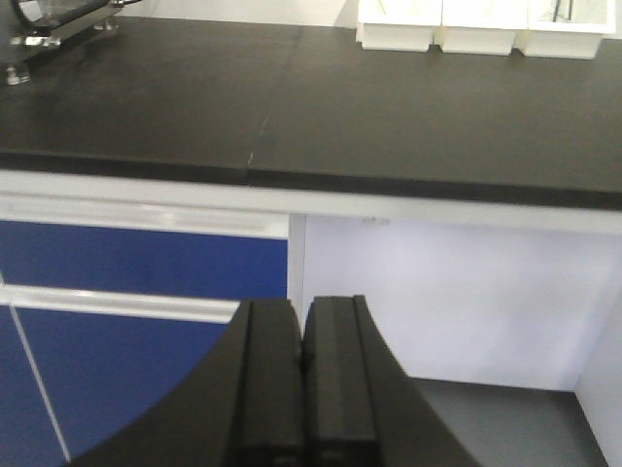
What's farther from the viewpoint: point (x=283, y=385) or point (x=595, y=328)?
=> Point (x=595, y=328)
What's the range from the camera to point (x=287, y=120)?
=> 64.7 cm
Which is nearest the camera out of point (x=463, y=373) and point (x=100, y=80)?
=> Point (x=100, y=80)
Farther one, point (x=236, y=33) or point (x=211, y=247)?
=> Point (x=236, y=33)
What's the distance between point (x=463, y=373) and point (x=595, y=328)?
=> 30.4 cm
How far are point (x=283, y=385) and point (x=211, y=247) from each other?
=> 53.2 cm
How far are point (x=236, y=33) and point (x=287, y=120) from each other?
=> 50.0 cm
